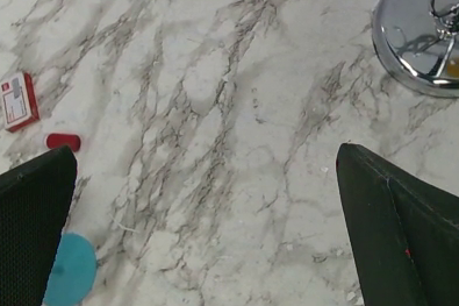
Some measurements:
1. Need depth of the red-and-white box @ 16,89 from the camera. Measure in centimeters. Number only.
55.9
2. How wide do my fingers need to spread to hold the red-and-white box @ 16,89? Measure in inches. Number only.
1.6
